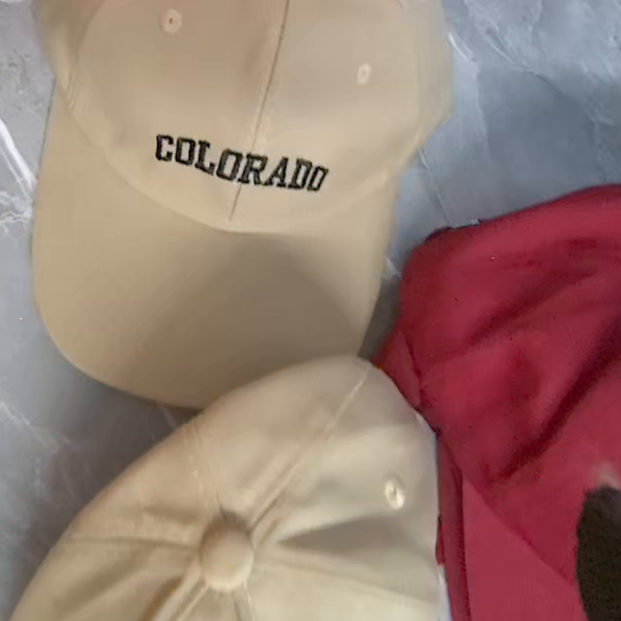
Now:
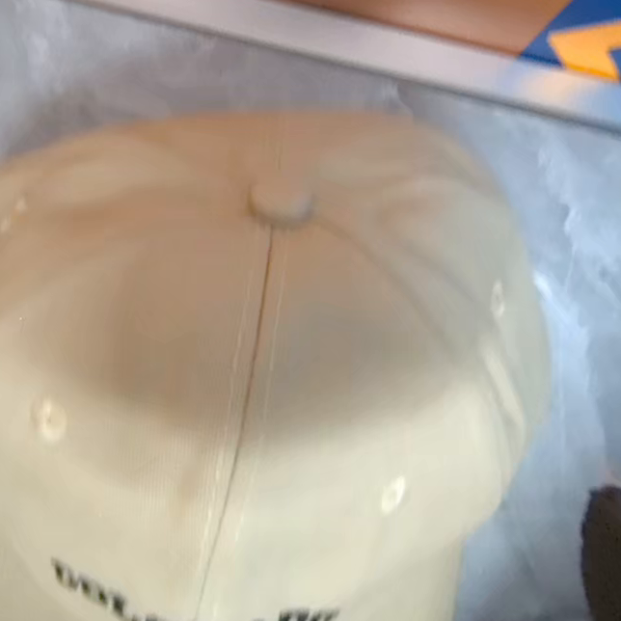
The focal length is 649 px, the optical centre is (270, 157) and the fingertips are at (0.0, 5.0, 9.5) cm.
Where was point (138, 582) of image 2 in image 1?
[219, 125]
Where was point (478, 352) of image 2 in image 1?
[414, 7]
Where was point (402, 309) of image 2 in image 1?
out of view
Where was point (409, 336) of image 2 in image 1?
out of view
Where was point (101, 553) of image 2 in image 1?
[197, 111]
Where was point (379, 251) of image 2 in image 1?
out of view
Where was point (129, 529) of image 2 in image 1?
[216, 89]
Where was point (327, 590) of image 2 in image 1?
[325, 146]
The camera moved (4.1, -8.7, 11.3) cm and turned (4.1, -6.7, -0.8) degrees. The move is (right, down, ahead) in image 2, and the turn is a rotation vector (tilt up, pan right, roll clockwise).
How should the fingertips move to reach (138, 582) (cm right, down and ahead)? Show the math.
Same point in image 1: (219, 125)
Lens distortion: small
Corrected for the turn = (219, 125) rotated by (-4.1, 6.7, 0.8) degrees = (295, 171)
Shift in y = 171 − 582 = -411 px
Pixels from centre = 171 − 157 = 14 px
Depth = (focal length × move down − pixels from centre × move ahead) / shift = (649 × (-8.7) − 14 × 11.3) / (-411) = (-5646.3 − 158.2) / (-411) = -5804.5 / (-411) = 14.1 cm
Right of the camera ≈ -2.9 cm
Down from the camera ≈ 8.7 cm
Offset = (right, down, depth) − fingertips = (-2.9, 8.7, 14.1) − (0.0, 5.0, 9.5) = (-2.9, 3.7, 4.6) cm
Would closing now pinch that exact spot? no
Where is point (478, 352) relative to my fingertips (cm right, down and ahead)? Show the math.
Same point in image 1: (414, 7)
Lens distortion: small, but non-square pixels can throw off triangulation
Depth by eye ≈ 16.3 cm
Right of the camera ≈ 5.2 cm
Down from the camera ≈ 4.6 cm
Offset = (right, down, depth) − fingertips = (5.2, 4.6, 16.3) − (0.0, 5.0, 9.5) = (5.2, -0.4, 6.8) cm
Would closing now pinch that exact spot? no
